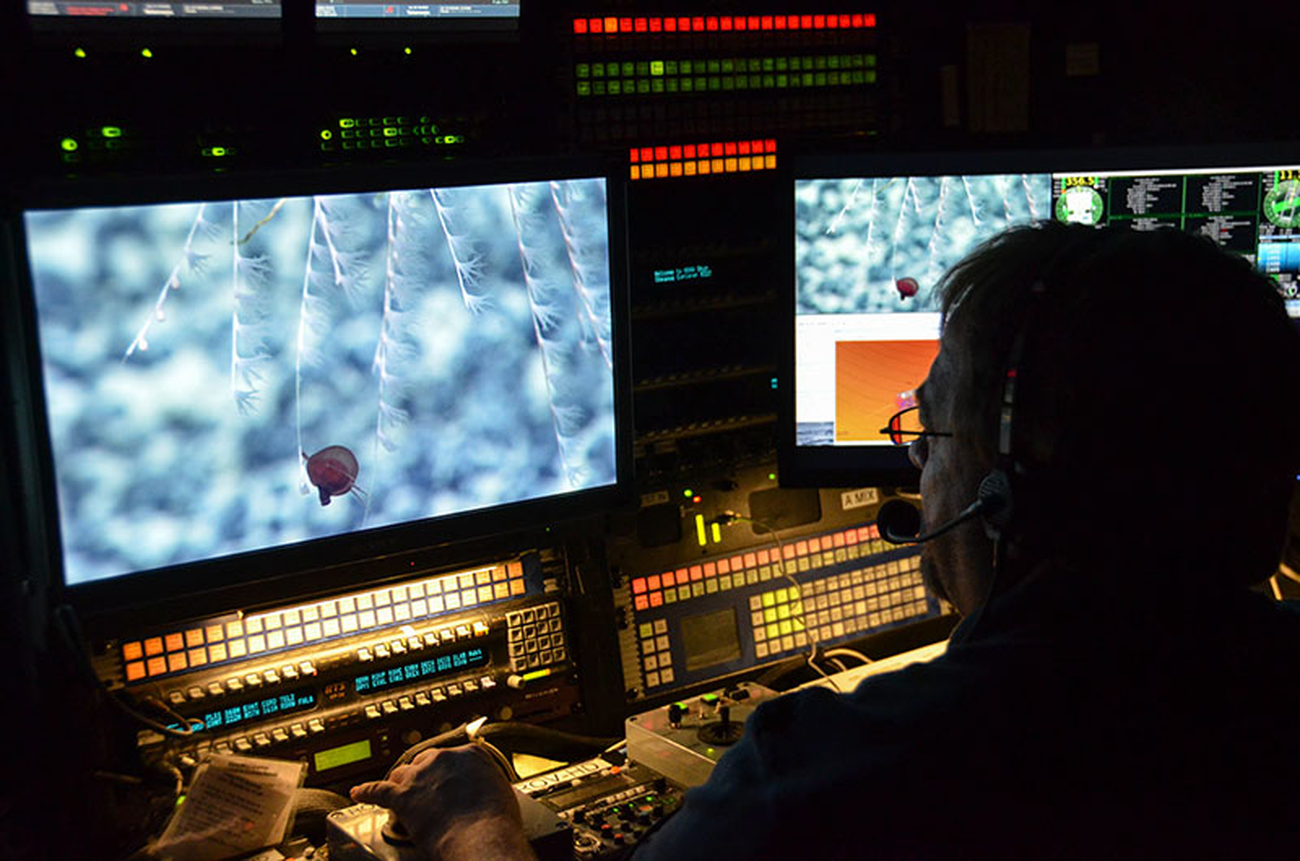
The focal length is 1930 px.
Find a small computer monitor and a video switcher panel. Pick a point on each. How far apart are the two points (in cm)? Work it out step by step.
Small computer monitor: pixel (324, 367), depth ≈ 165.2 cm
Video switcher panel: pixel (359, 670), depth ≈ 172.8 cm
Difference across the image ≈ 26.8 cm
Depth difference = 172.8 − 165.2 = 7.6 cm
Straight-line distance = √(difference across the image² + depth difference²) = √(26.8² + 7.6²) = 27.9 cm
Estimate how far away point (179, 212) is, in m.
1.57
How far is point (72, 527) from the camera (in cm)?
155.0
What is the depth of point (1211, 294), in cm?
129.1
